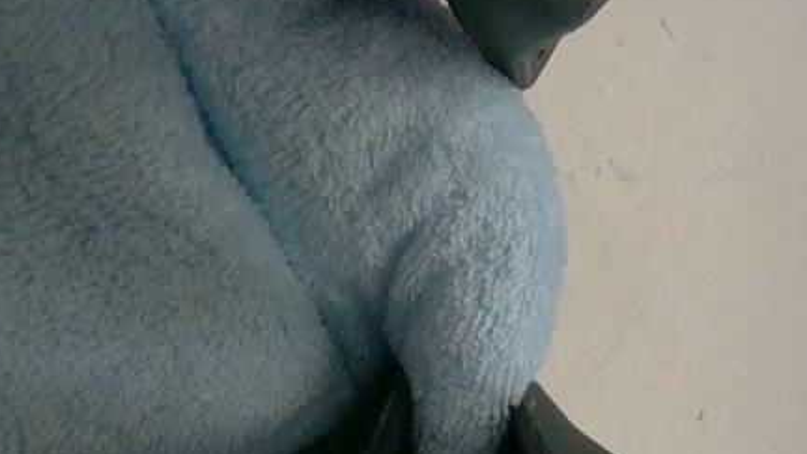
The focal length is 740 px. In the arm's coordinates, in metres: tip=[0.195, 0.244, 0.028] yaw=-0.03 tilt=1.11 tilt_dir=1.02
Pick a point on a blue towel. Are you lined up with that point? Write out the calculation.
Blue towel: at (184, 178)
Spot straight below the gripper: (385, 378)
Offset right in the picture ≈ -0.056 m
Offset up in the picture ≈ 0.035 m
Picture right, in the arm's axes = (cos(yaw), sin(yaw)) = (cos(-0.03), sin(-0.03)) = (1.000, -0.030)
Picture up, in the arm's axes = (-sin(yaw), cos(yaw)) = (0.030, 1.000)
Move = offset right × picture right + offset up × picture up = -0.056 × (1.000, -0.030) + 0.035 × (0.030, 1.000) = (-0.055, 0.037) m
Target = tip + move = (0.195, 0.244) + (-0.055, 0.037) = (0.140, 0.281) m
Length of the move = √((-0.055)² + 0.037²) = 0.066 m
Lined up (within 0.02 m)? 0.066 ≥ 0.02, so no
